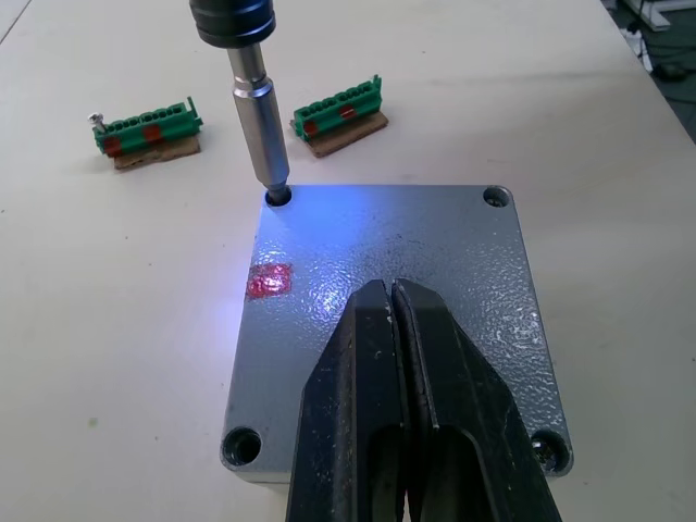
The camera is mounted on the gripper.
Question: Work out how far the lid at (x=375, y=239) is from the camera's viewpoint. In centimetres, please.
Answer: Around 11.2 cm

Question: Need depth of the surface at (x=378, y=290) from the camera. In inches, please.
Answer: Around 3.8 in

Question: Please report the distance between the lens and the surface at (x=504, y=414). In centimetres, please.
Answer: Around 6.1 cm

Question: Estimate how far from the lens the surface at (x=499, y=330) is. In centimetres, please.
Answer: Around 9.8 cm

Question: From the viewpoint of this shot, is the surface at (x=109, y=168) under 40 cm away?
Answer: Yes

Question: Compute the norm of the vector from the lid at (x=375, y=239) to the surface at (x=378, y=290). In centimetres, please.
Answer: Around 1.9 cm

